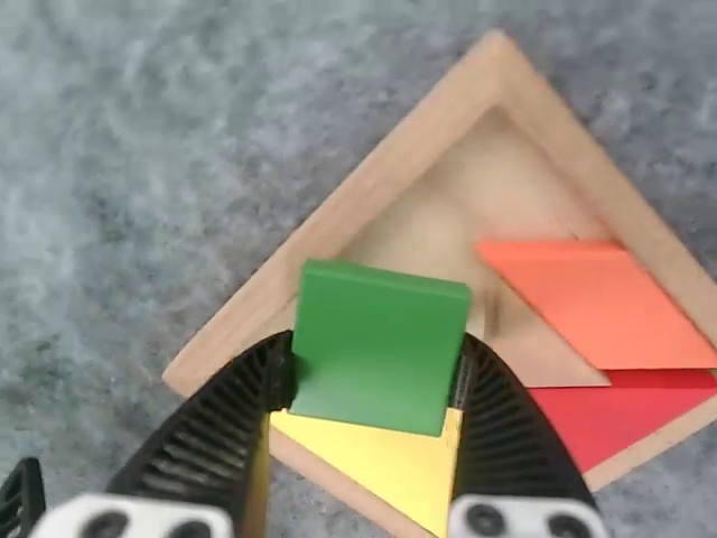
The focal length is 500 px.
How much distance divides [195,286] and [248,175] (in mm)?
35

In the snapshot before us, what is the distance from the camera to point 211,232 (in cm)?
12.9

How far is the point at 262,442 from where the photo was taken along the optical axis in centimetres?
9.1

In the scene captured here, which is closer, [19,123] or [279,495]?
[19,123]

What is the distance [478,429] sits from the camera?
9.3cm

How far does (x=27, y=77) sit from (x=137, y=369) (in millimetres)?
81

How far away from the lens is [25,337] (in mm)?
143

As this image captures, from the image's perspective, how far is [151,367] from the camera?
0.483 feet

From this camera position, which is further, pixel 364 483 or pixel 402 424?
pixel 364 483

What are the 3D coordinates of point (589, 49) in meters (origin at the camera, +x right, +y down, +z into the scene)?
(0.047, -0.047, 0.109)

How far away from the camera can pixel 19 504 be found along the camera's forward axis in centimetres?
12.2

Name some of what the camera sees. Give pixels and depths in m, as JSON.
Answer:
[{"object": "wooden tray", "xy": [375, 181], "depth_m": 0.117}, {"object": "smooth green square", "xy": [381, 337], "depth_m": 0.111}]

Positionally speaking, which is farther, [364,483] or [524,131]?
[364,483]

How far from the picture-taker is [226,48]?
10.9 cm

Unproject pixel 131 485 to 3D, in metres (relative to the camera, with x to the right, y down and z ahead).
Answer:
(-0.035, 0.032, 0.075)

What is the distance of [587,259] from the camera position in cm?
12.2

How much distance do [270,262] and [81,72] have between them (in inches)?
2.32
